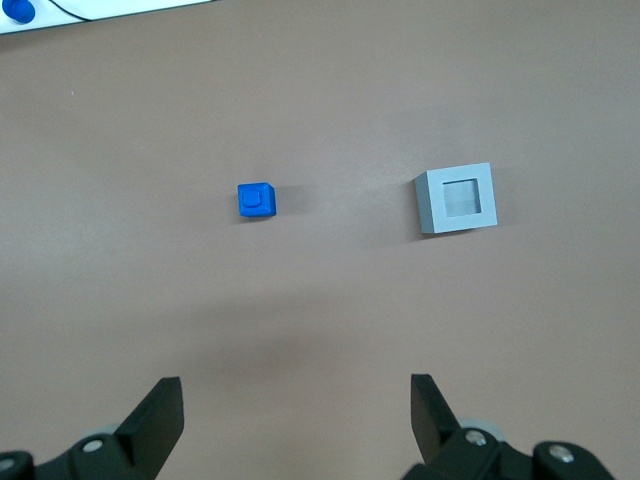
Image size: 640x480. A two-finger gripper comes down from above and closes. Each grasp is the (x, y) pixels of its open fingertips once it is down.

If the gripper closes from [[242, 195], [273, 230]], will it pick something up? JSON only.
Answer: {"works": false, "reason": "finger_hits_object"}

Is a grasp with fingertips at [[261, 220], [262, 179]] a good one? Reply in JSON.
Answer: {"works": true}

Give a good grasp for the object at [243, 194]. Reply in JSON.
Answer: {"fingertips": [[235, 202], [278, 199]]}

